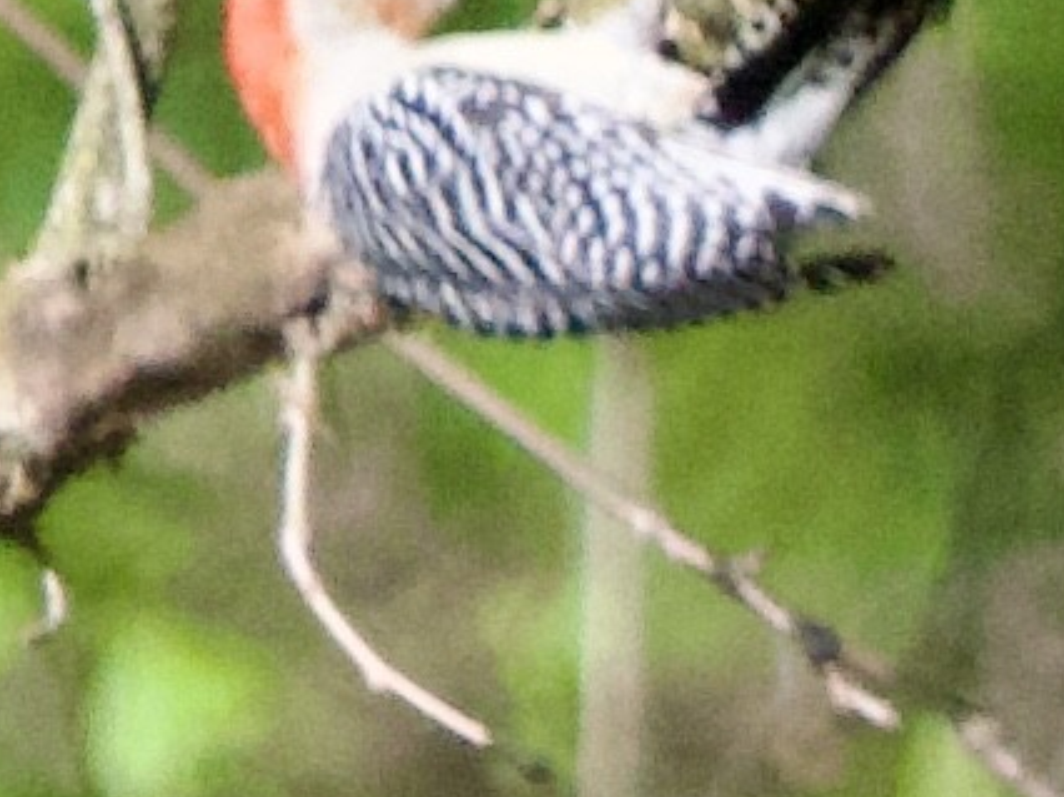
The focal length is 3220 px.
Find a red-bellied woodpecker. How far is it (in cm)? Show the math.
Pixel: (505, 151)
Edges: (226, 21), (855, 276)
Apparent size = √((855 − 226)² + (276 − 21)²) = 679 px
True size ≈ 14.4 cm
Distance = focal length × true size / apparent size = 3220 × 14.4 / 679 = 68.3 cm
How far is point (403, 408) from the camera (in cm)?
92.4
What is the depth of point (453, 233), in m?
0.67
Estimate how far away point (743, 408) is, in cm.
91.1
